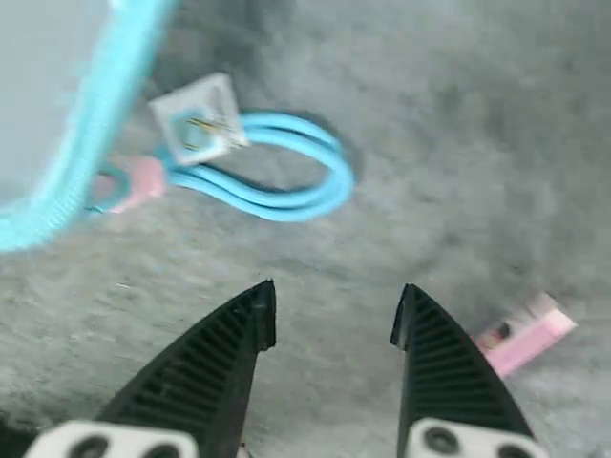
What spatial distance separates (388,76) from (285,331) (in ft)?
0.441

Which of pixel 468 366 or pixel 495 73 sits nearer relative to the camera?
pixel 468 366

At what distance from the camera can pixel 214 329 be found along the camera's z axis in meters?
0.108

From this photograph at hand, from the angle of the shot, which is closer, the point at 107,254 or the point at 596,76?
the point at 596,76

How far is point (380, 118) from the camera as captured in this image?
0.174 metres

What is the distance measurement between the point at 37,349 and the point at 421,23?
25.3 cm

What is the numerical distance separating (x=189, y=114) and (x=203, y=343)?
10.9 centimetres

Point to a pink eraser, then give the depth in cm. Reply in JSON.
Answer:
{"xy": [529, 335], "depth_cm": 21.0}

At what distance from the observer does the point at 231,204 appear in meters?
0.193

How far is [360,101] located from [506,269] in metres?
0.105

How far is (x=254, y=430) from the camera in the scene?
261mm

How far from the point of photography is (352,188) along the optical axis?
0.188 metres

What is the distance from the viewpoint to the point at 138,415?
79mm

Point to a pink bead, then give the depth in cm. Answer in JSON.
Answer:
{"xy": [134, 181], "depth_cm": 17.6}

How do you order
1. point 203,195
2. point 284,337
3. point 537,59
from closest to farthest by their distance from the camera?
point 537,59, point 203,195, point 284,337

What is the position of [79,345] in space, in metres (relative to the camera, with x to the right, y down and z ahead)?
(-0.128, 0.064, 0.237)

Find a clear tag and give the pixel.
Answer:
(200, 120)

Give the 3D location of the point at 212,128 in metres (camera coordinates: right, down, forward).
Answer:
(-0.042, -0.042, 0.179)

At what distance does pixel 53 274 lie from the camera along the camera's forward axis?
0.216 m

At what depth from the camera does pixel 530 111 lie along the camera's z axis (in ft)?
0.558
